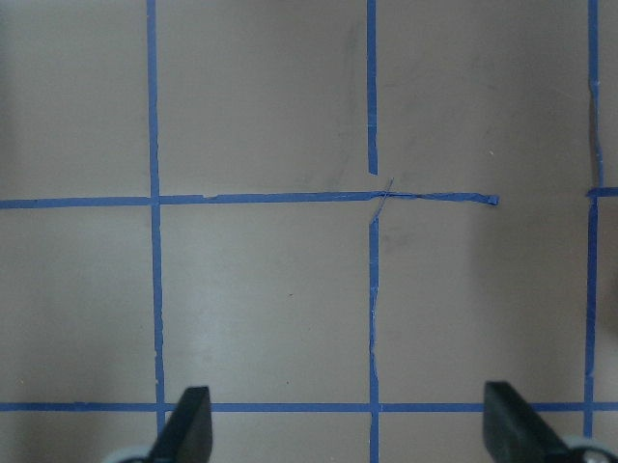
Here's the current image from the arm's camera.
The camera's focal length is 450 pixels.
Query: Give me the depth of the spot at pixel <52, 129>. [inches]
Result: 19.7 in
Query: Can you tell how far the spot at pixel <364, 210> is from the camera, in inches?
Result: 19.4 in
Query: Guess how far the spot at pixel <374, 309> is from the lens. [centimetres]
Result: 49.9 cm
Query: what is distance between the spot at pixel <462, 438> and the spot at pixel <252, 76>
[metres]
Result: 0.466 m
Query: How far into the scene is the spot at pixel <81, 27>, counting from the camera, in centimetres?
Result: 49.4 cm
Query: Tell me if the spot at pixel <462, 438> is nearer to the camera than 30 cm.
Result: no
